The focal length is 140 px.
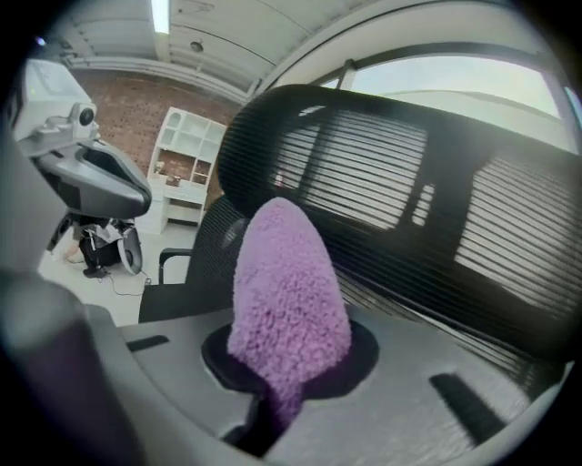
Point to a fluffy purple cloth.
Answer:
[287, 296]

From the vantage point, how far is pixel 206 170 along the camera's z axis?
6.984 ft

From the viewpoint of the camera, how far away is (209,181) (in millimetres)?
2315

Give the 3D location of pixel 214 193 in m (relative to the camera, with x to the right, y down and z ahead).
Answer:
(-1.556, -0.679, 2.459)

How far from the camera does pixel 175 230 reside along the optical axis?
191.2 centimetres

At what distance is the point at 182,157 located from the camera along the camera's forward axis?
1.86 m

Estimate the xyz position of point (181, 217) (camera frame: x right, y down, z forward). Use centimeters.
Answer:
(-213.0, -20.2, 219.8)

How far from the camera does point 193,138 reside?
5.682ft

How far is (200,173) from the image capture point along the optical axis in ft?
6.83

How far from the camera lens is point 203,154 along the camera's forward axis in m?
1.93

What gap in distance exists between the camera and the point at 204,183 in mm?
2191

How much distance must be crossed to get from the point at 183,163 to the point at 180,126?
0.64 meters

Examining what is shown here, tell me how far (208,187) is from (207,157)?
56.9cm
